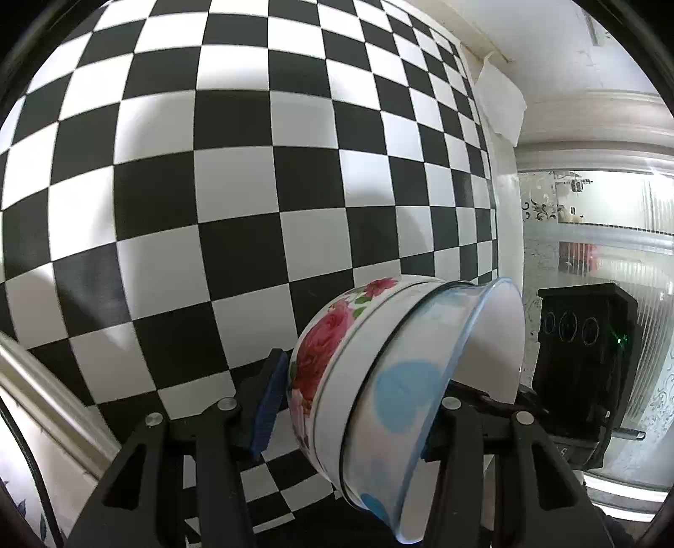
From the camera, how far is point 471,256? Give it in mm. Digits only.
251
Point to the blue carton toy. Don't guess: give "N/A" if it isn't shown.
N/A
Taking 70 mm as the threshold, is point 358,165 beyond it from the camera? Yes or no?
Yes.
